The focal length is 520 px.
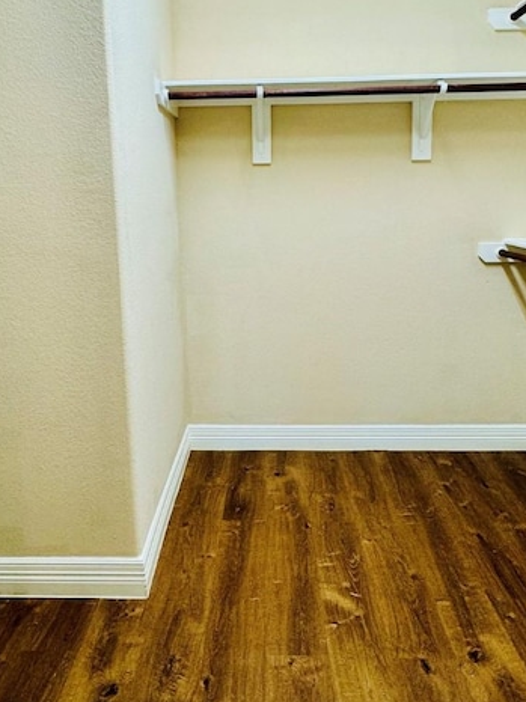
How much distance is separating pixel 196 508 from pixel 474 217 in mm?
1539

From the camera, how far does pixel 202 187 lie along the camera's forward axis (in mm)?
2016

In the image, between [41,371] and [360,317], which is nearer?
[41,371]

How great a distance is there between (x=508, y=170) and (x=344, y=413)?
119 cm

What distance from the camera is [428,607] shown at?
149 centimetres

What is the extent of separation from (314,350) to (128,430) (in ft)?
3.26

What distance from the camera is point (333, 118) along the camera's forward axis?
6.34 feet

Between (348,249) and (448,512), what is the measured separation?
1020 mm

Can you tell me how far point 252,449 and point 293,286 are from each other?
2.38 feet

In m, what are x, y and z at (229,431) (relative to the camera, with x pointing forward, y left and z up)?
(2.29, 0.15, -0.32)

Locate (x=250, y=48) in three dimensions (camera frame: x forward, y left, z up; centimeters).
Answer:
(187, 5, 119)

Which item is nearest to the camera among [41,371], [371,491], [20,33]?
[20,33]

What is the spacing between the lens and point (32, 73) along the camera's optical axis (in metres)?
1.15

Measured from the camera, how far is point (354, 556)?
167 centimetres

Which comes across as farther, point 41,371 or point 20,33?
point 41,371

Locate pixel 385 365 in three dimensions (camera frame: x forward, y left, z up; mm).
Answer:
(2211, -510, -40)

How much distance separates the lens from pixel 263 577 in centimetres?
159

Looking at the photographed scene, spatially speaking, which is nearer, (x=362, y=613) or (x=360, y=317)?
(x=362, y=613)

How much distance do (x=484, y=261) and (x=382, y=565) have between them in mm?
1215

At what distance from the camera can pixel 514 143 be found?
77.0 inches

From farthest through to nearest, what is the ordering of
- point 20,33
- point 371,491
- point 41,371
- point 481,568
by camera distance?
point 371,491 > point 481,568 > point 41,371 > point 20,33

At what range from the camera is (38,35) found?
112 centimetres

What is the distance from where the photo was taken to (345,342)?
2.19 metres
